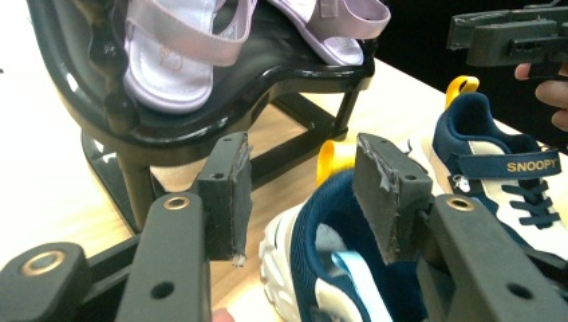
The image puts point (394, 138) at a depth of 39.4cm.
The image puts point (409, 91) at a depth of 51.0cm.
The image puts point (343, 255) at a depth of 18.1cm.
The image puts point (74, 183) at a depth of 25.5cm.
The image puts point (294, 172) at a depth of 31.2cm.
The image puts point (438, 295) at a depth of 6.5cm.
